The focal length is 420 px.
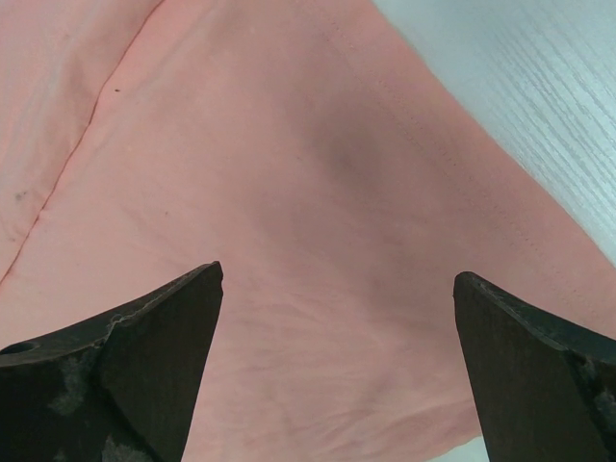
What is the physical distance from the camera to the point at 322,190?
0.203 metres

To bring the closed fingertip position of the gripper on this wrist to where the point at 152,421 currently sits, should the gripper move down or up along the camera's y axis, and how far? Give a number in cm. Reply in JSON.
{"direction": "down", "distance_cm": 2.8}

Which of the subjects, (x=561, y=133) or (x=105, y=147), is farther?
(x=105, y=147)

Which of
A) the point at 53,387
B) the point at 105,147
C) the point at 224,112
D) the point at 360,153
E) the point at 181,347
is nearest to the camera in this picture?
the point at 53,387

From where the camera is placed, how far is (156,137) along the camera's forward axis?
23.0 centimetres

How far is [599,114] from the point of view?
154 mm

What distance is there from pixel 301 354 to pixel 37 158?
0.192m

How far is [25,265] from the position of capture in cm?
28.9

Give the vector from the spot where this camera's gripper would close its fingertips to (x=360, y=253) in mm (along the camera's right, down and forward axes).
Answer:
(16, -6, 54)

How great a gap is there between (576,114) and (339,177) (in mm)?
103

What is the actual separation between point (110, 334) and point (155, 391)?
23 mm

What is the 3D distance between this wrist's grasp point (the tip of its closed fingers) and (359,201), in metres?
0.059

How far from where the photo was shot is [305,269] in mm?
215

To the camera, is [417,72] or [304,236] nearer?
[417,72]

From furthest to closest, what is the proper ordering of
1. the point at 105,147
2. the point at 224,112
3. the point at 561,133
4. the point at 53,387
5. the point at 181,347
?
the point at 105,147 > the point at 224,112 > the point at 561,133 > the point at 181,347 > the point at 53,387

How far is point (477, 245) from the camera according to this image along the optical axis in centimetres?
18.2

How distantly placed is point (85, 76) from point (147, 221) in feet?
0.276

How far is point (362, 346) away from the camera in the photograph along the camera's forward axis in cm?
21.3

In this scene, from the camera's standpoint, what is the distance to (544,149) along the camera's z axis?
0.538ft

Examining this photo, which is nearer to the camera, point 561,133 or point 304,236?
point 561,133

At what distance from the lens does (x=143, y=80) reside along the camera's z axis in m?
0.225

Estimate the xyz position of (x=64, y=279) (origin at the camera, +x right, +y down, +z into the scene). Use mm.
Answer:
(-155, 31, 279)

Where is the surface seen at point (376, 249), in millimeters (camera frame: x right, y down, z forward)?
(34, 9, 199)

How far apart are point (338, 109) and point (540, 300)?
126mm

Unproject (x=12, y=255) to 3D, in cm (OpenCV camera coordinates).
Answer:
(-19.3, 1.6, 28.8)

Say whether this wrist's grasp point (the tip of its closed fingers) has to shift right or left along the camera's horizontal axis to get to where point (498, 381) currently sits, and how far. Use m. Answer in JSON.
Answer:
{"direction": "right", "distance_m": 0.039}

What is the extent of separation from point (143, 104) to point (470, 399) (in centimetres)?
22.6
